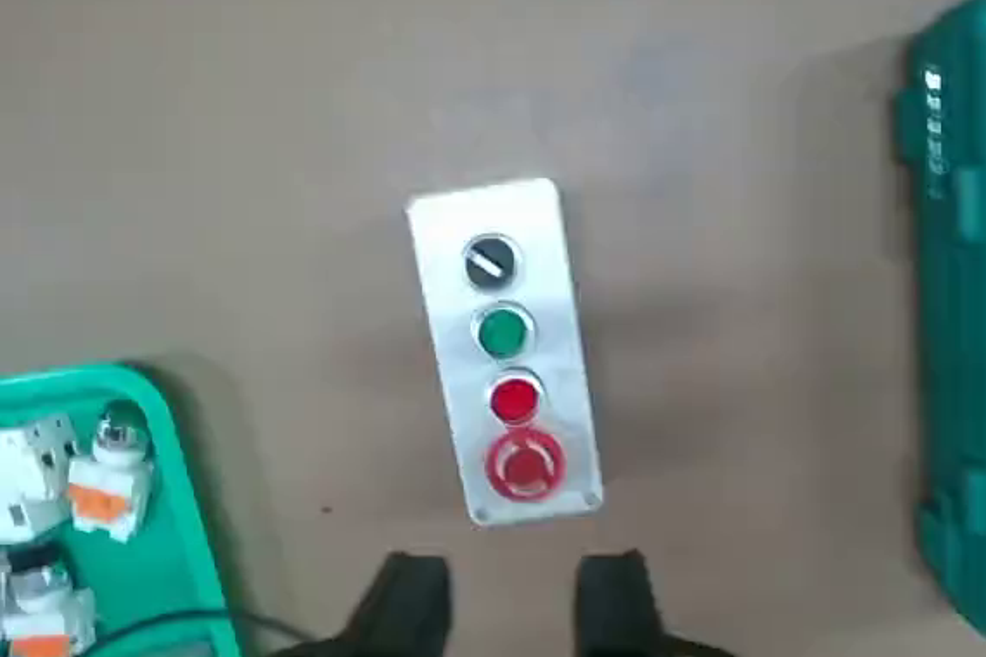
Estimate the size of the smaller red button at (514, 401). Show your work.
Real size ≈ 2.4 cm
Opposite edges: (490, 401), (538, 401)
Size in the image = 538 − 490 = 48 px
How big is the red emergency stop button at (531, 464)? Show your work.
Real size ≈ 3.7 cm
Opposite edges: (486, 464), (563, 464)
Size in the image = 563 − 486 = 77 px
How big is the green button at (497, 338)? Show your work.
Real size ≈ 2.3 cm
Opposite edges: (486, 350), (520, 316)
Size in the image = √((520 − 486)² + (350 − 316)²) = 48 px
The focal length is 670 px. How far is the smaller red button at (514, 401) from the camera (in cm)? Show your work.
Distance = focal length × real size / size in the image = 670 × 2.4 / 48 = 33.5 cm
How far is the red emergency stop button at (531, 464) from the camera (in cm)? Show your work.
Distance = focal length × real size / size in the image = 670 × 3.7 / 77 = 32.2 cm
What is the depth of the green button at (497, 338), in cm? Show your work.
Distance = focal length × real size / size in the image = 670 × 2.3 / 48 = 32.1 cm
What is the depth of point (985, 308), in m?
0.333
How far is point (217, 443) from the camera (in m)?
0.413
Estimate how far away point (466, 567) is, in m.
0.434
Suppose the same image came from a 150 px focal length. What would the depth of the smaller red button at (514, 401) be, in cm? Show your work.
Distance = focal length × real size / size in the image = 150 × 2.4 / 48 = 7.5 cm
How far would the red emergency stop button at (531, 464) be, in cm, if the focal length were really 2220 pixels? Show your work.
Distance = focal length × real size / size in the image = 2220 × 3.7 / 77 = 106.7 cm
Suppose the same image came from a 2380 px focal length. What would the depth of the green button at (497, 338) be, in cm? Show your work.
Distance = focal length × real size / size in the image = 2380 × 2.3 / 48 = 114.0 cm
